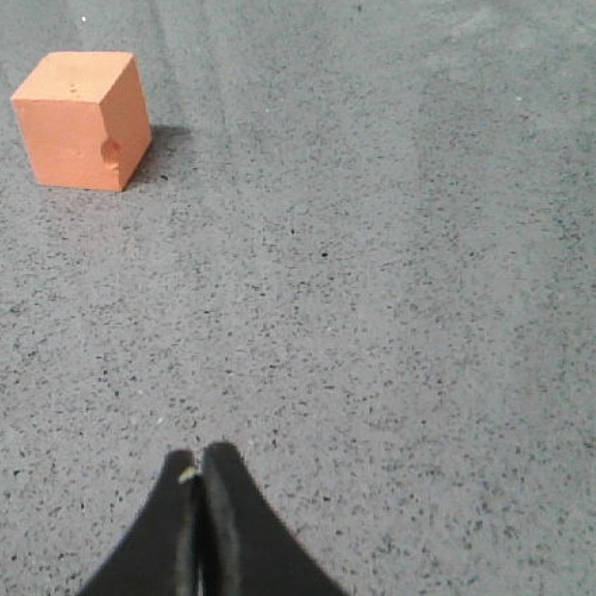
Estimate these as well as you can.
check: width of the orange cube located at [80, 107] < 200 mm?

yes

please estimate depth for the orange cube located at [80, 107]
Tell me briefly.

Looking through the camera, the orange cube located at [80, 107] is about 390 mm away.

